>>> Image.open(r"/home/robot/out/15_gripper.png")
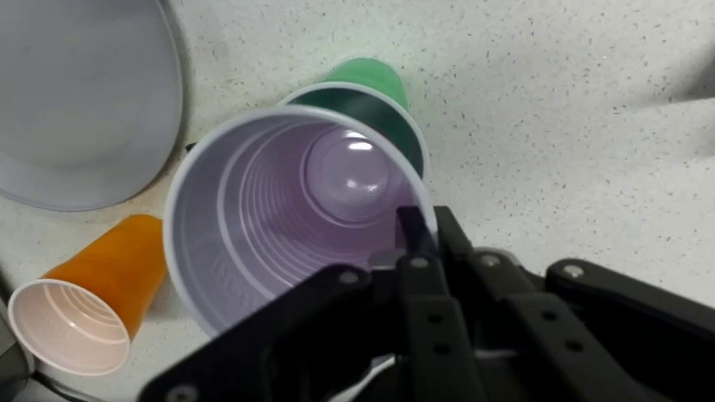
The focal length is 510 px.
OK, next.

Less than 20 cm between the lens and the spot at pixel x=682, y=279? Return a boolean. False
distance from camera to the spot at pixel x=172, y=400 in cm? 8.4 cm
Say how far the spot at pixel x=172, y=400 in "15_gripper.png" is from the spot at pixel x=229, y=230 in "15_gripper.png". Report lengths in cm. 12.5 cm
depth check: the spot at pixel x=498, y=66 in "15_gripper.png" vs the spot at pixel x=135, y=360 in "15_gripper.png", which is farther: The spot at pixel x=135, y=360 in "15_gripper.png"
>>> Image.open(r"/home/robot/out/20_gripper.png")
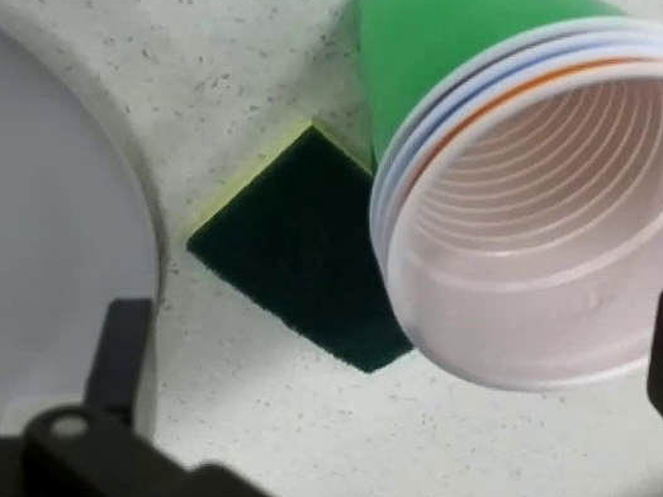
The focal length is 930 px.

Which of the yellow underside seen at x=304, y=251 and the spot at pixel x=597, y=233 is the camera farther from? The yellow underside seen at x=304, y=251
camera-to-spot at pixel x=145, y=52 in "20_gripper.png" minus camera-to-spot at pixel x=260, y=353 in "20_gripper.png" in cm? -9.4 cm
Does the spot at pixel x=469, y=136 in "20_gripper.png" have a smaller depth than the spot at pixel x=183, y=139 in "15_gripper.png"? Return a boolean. True
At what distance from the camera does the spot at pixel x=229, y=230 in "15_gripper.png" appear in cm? 20.5 cm
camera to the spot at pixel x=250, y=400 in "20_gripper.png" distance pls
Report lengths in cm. 43.4 cm
